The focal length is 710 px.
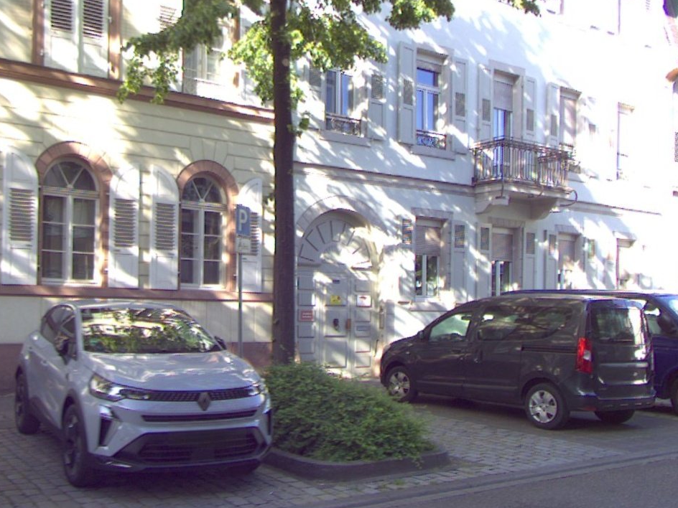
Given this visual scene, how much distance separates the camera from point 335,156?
1548 cm

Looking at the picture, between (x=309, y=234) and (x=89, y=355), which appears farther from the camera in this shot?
(x=309, y=234)

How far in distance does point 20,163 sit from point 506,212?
12.4m

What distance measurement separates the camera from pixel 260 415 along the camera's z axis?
6251 millimetres

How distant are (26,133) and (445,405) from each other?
799 cm

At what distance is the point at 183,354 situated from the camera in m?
6.05

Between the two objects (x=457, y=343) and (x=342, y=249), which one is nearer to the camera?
(x=457, y=343)

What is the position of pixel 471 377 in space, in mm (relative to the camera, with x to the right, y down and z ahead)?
(1942, 1805, 11076)

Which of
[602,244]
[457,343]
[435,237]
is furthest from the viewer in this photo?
[602,244]

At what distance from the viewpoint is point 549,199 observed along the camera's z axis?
62.7ft

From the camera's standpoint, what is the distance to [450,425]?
946 centimetres

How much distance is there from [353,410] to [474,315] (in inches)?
175

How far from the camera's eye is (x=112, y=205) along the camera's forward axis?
39.7 ft

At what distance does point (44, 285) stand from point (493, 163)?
1210cm

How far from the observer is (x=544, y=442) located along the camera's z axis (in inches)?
339

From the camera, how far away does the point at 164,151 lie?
42.2 feet

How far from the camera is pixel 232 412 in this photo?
581 centimetres

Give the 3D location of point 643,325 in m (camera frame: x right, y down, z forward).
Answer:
(4.19, 0.98, 10.80)

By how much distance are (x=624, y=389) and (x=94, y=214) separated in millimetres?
8703

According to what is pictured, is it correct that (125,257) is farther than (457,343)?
Yes

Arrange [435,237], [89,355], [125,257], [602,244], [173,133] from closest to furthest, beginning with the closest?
[89,355], [125,257], [173,133], [435,237], [602,244]

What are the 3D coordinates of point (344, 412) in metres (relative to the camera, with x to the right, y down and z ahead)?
(0.04, 1.57, 7.36)

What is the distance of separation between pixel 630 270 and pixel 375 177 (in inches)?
405
